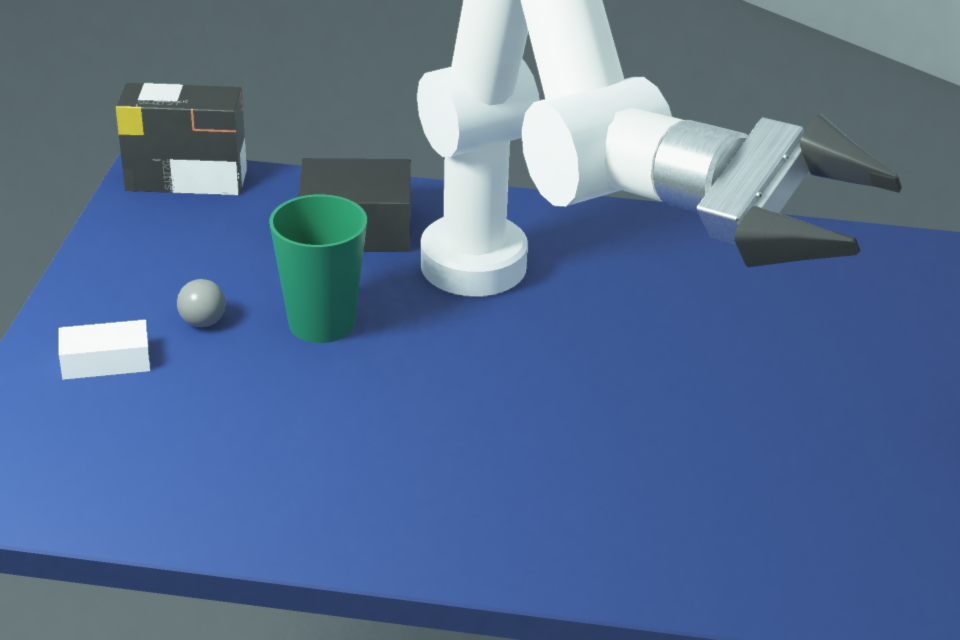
From the viewpoint of this shot, is the ball at (201, 303) under 400 cm away? Answer: yes
From the viewpoint of this shot, is the box at (370, 191) under 100 cm away? Answer: no
From the viewpoint of this shot, is the block at (103, 349) under 200 cm away? Answer: yes
From the viewpoint of this shot, is the point at (348, 177) under 94 cm away? Answer: no
From the viewpoint of this shot, is the point at (217, 88) under 400 cm away? Answer: yes
From the viewpoint of this shot, is the point at (433, 251) under 300 cm away? Answer: yes
Kindly provide the distance between the box at (370, 191) and the block at (103, 349). In cm, please. Answer: 31 cm
